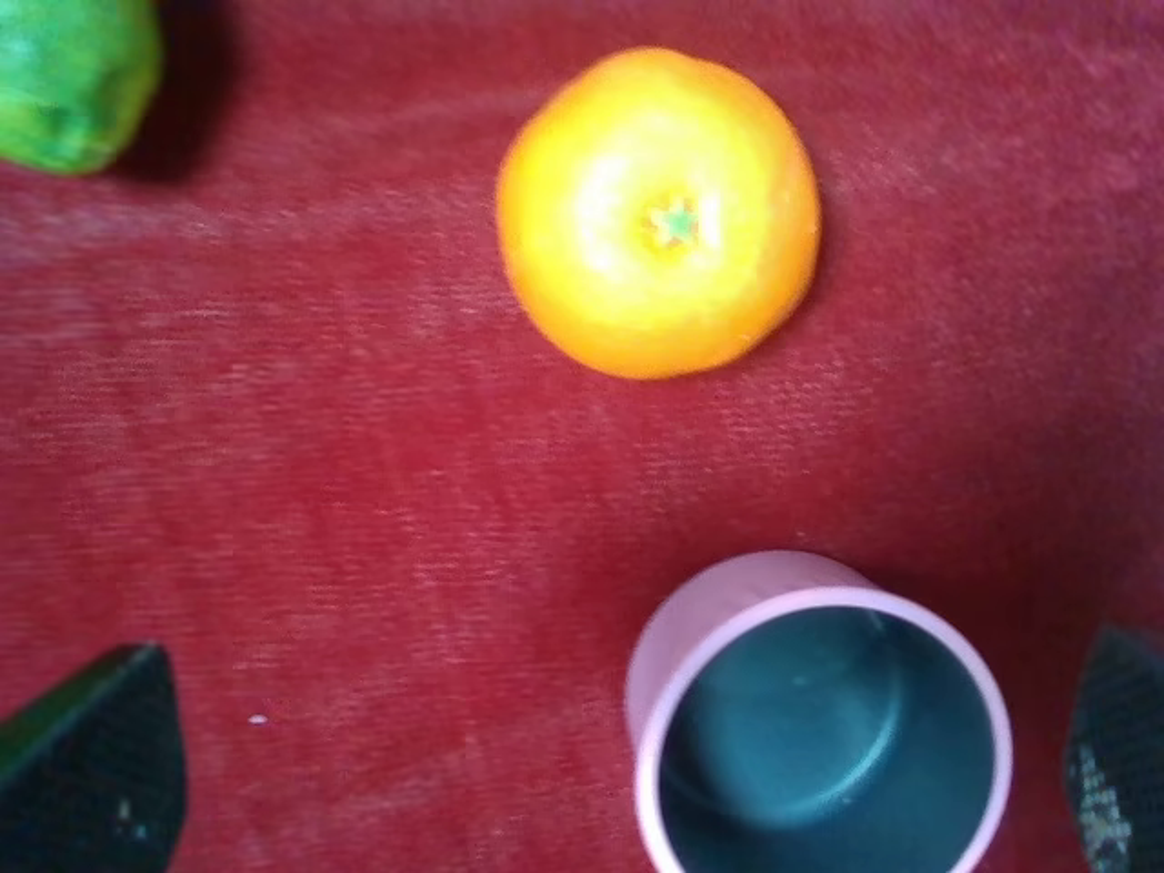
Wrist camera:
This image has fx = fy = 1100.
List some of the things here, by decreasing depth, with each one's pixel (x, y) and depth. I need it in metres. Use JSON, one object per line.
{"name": "pink cup", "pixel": [786, 710], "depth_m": 0.306}
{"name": "orange tangerine", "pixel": [659, 217], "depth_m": 0.235}
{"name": "green fruit", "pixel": [79, 79], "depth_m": 0.230}

